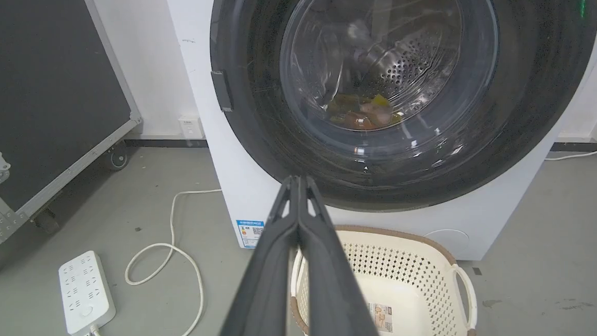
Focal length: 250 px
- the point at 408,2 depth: 342 millimetres
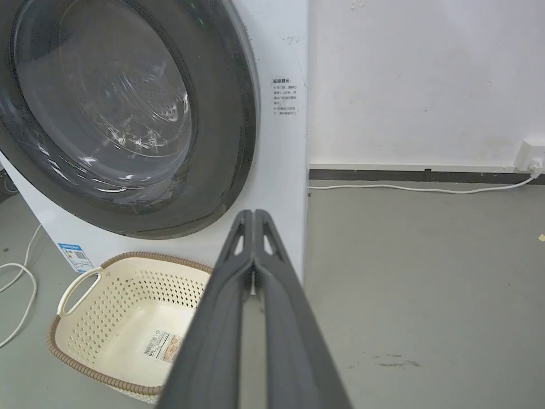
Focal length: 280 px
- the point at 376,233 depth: 828 millimetres
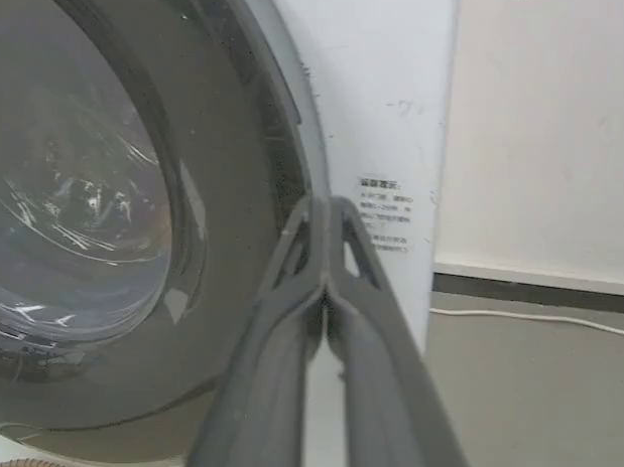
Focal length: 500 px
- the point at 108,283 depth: 386 millimetres
